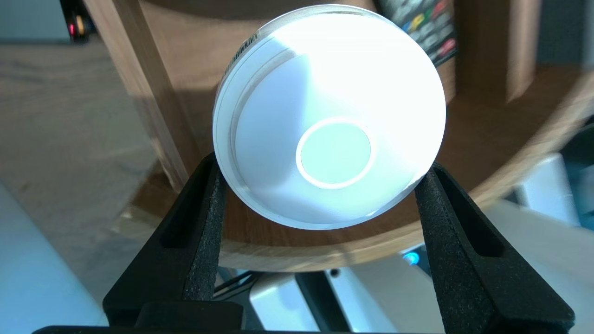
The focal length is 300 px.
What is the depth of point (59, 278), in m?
0.70
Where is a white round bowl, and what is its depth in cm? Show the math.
Pixel: (329, 115)
Opposite edges: (249, 207), (403, 31)
Apparent size = sqrt((403 - 249)^2 + (207 - 31)^2) = 234 px
Actual size ≈ 7.5 cm
Distance from the camera = focal length * actual size / apparent size = 300 * 7.5 / 234 = 9.6 cm
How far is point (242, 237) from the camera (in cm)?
18.4
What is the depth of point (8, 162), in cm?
62.2
